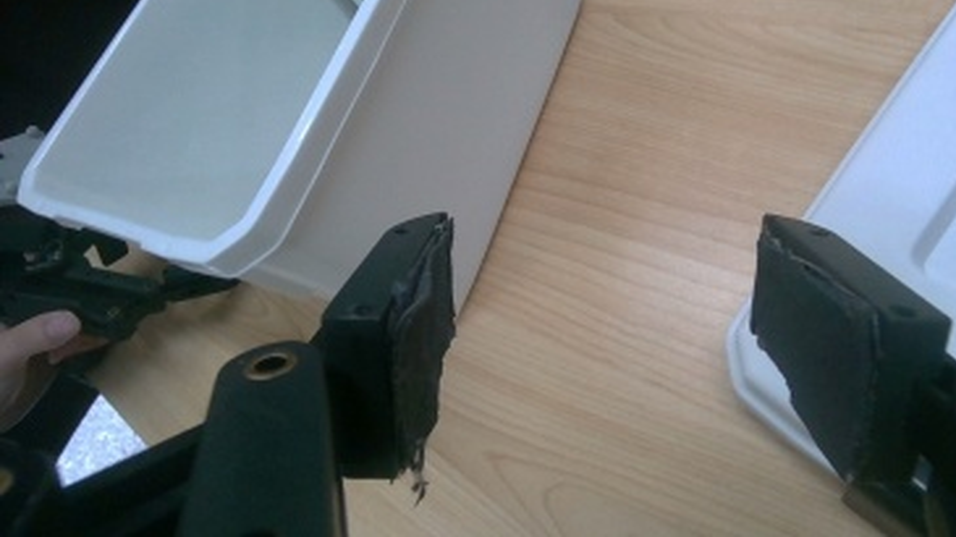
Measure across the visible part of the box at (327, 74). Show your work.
Actual span ≈ 20.5 cm
Opposite edges: (137, 6), (524, 145)
Span in the image = √((524 − 137)² + (145 − 6)²) = 411 px
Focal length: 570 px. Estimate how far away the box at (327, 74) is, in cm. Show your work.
Depth = focal length × actual span ÷ span in the image = 570 × 20.5 ÷ 411 = 28.4 cm
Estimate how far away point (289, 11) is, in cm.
34.2
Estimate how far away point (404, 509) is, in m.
0.249
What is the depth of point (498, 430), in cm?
24.6
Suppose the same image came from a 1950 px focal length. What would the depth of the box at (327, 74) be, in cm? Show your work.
Depth = focal length × actual span ÷ span in the image = 1950 × 20.5 ÷ 411 = 97.3 cm
